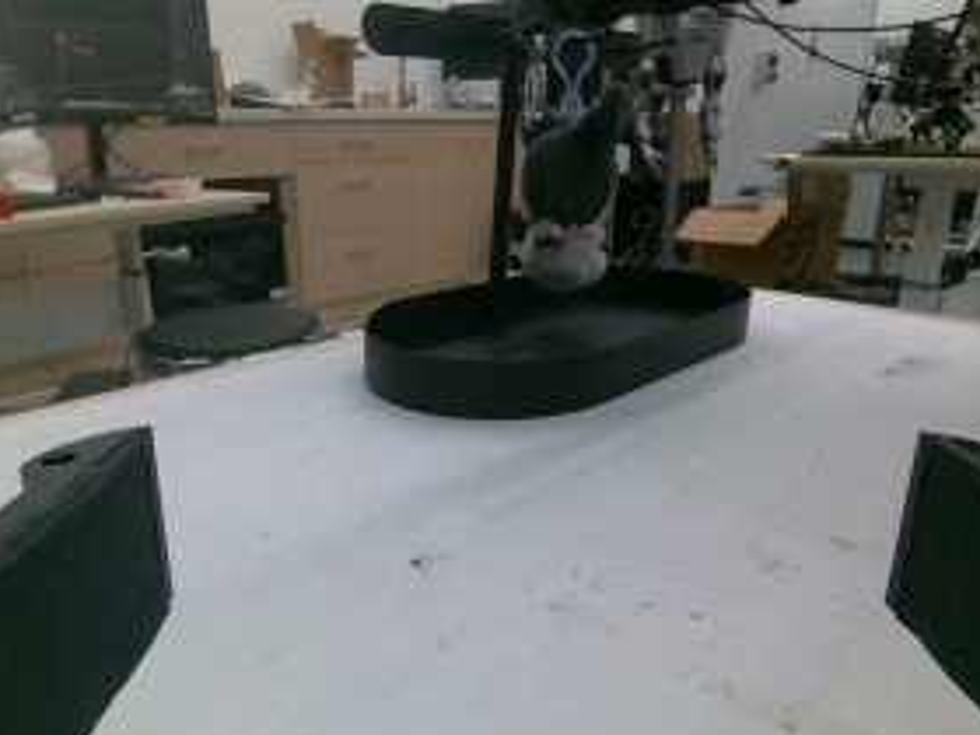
Query: Check the length of the plush toy at x=572, y=173.
Result: 0.107 m
Query: the plush toy at x=572, y=173 broader than 0.1 m
(yes/no)
Result: no
